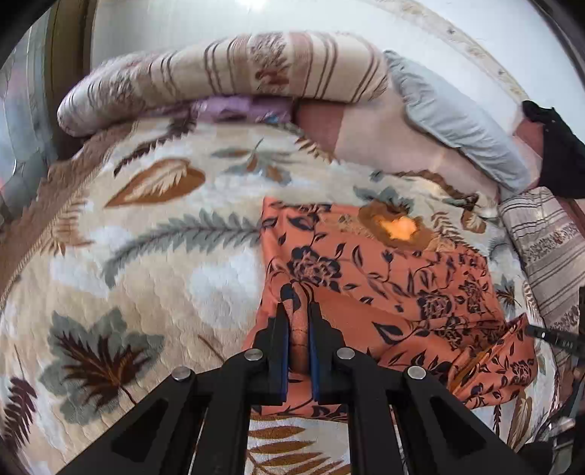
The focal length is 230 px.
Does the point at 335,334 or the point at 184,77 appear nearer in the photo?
the point at 335,334

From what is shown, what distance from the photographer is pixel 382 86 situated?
1.132 feet

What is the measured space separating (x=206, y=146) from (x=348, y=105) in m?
0.331

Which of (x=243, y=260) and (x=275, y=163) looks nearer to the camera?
(x=243, y=260)

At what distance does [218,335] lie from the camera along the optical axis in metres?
0.200

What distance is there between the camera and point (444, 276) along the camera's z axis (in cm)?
30.8

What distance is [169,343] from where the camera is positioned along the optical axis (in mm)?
179

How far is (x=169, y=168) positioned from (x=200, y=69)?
0.600 ft

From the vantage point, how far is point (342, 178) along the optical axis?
453mm

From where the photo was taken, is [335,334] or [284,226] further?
[284,226]

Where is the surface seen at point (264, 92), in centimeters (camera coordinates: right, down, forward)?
(-5.5, -28.0, 38.1)

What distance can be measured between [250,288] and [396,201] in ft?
1.191

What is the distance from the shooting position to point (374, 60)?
0.981 ft

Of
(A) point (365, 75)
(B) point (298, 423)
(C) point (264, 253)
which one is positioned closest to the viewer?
(B) point (298, 423)

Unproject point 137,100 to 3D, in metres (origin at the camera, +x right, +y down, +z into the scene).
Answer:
(-0.309, -0.279, 0.326)

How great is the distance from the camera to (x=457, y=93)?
408 millimetres

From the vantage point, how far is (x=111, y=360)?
14.4 centimetres

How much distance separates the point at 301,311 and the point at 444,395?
0.077m

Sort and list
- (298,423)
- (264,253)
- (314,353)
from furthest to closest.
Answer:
(264,253) → (298,423) → (314,353)

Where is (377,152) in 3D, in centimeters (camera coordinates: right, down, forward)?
(20.8, -21.3, 52.0)

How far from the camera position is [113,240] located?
232 mm

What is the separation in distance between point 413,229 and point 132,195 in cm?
47.0

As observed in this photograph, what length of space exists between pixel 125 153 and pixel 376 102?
56.9 cm
